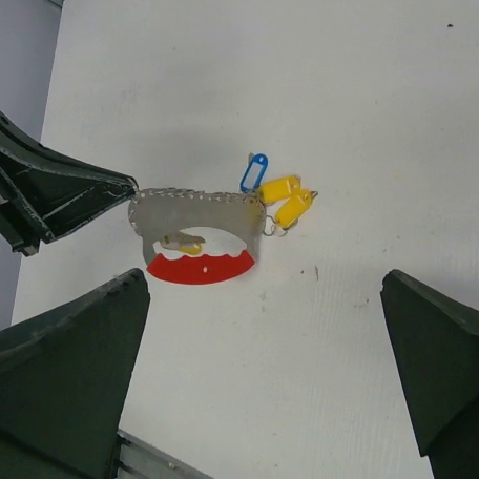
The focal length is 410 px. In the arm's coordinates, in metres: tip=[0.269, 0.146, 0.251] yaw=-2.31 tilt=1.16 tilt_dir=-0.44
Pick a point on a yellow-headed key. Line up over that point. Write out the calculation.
Yellow-headed key: pixel (299, 203)
Spot straight below the gripper: (427, 293)
Error right in the picture: about -0.118 m
Error up in the picture: about 0.093 m
Picture right, in the arm's axes = (cos(yaw), sin(yaw)) = (cos(-2.31), sin(-2.31)) = (-0.674, -0.739)
Picture up, in the arm's axes = (-sin(yaw), cos(yaw)) = (0.739, -0.674)
Move = error right * picture right + error up * picture up = -0.118 * (-0.674, -0.739) + 0.093 * (0.739, -0.674) = (0.148, 0.025) m
New position = tip + move = (0.269, 0.146) + (0.148, 0.025) = (0.417, 0.171) m
Distance to move = sqrt(0.148^2 + 0.025^2) = 0.150 m
Already lined up (within 0.02 m)? 0.150 >= 0.02, so no
